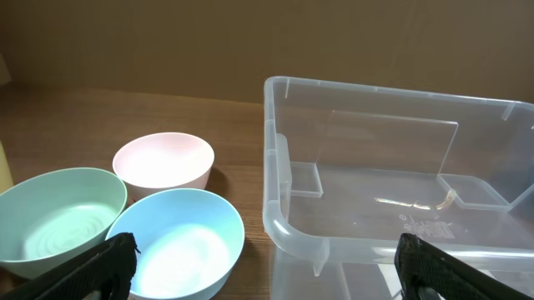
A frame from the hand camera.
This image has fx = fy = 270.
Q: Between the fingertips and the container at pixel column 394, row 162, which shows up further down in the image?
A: The fingertips
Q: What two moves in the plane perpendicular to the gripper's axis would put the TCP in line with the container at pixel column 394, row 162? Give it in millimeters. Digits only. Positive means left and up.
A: -200, -132
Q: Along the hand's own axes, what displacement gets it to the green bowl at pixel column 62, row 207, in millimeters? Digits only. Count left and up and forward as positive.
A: +228, -116, +168
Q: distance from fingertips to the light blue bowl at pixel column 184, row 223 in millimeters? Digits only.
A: 227
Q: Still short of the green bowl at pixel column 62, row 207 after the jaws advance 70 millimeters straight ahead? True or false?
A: True
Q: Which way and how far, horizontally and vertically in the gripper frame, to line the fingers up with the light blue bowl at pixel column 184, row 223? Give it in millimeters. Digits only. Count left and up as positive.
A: +91, -131
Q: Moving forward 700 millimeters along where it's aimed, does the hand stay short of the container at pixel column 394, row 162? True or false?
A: False
